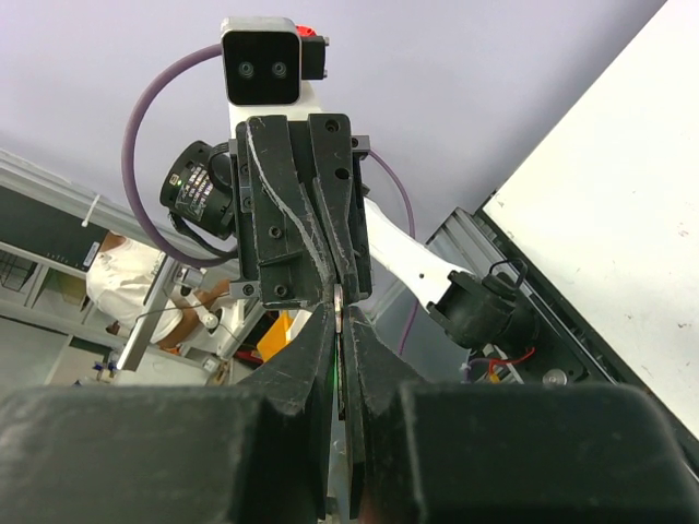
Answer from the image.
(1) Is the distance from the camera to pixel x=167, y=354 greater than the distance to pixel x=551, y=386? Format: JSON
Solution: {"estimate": true}
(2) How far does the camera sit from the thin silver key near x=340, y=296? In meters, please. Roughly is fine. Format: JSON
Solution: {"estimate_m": 0.15}
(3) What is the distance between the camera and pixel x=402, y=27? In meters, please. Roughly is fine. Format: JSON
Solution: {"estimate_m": 0.60}
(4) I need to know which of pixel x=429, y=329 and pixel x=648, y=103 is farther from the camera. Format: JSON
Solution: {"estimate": "pixel x=429, y=329"}
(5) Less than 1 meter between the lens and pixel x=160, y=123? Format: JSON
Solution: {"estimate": true}
